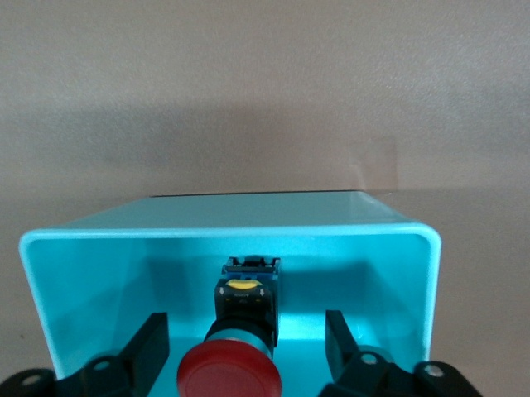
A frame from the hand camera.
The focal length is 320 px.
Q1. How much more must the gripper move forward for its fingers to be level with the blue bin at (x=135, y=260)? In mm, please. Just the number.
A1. 16

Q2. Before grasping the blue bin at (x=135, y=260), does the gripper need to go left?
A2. yep

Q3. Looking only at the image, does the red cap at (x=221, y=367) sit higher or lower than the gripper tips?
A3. lower

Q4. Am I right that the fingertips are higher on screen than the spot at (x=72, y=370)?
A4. yep

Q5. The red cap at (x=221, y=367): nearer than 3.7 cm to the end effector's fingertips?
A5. nope

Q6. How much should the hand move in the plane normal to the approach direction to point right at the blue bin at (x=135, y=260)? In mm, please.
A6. left by 63, then up by 29

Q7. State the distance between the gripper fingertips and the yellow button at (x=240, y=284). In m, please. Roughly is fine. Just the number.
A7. 0.03

